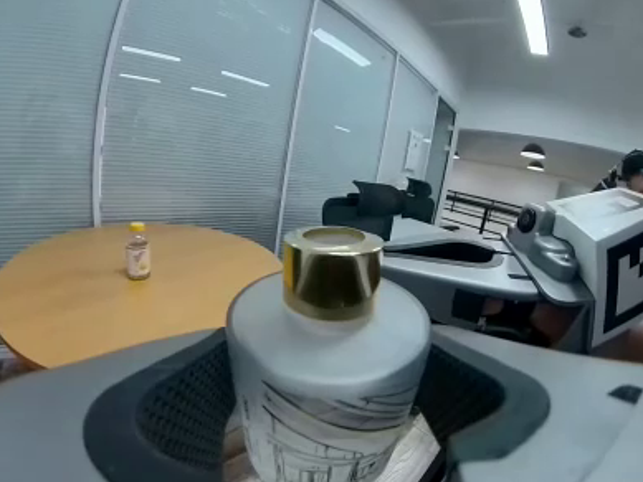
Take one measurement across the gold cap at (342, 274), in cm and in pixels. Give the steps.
Real span ~ 2.7 cm
Endpoints: (283, 274), (381, 274)
Apparent span = 381 - 283 = 98 px
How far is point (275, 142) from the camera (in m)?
1.531
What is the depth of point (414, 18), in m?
2.214
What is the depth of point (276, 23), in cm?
130.1
